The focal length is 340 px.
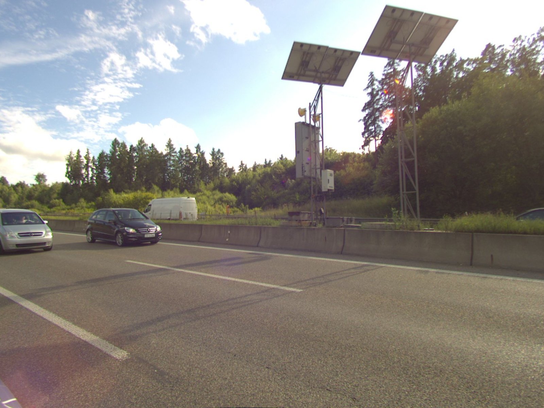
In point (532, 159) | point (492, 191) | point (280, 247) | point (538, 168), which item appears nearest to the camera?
point (280, 247)

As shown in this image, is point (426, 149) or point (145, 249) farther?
point (426, 149)

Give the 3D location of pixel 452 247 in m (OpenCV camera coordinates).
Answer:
(4.71, 1.10, 9.24)

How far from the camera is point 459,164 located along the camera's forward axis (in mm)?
28199

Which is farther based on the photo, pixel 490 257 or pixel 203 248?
pixel 203 248

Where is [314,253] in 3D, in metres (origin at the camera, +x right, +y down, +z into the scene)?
(1.38, 1.57, 11.30)

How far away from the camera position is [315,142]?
13.2 meters

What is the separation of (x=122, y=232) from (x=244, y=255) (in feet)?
22.4

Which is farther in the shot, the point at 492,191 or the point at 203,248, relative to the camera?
the point at 492,191

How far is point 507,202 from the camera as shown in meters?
28.7

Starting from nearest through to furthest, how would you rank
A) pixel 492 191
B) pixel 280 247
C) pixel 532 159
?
pixel 280 247
pixel 532 159
pixel 492 191

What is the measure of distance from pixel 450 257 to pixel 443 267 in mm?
659

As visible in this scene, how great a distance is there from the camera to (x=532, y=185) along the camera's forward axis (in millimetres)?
29209

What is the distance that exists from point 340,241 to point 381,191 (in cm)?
2594

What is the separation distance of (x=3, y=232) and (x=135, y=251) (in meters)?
5.08

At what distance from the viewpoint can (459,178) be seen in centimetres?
2840

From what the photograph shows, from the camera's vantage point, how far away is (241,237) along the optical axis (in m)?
13.7

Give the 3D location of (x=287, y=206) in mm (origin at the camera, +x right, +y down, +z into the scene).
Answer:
(2204, 407, 49463)

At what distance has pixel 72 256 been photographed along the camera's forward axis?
11.2m

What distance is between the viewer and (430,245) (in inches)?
376

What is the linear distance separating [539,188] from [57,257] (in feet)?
107

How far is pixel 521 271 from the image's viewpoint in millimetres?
8037

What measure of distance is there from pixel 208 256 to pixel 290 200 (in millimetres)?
39562
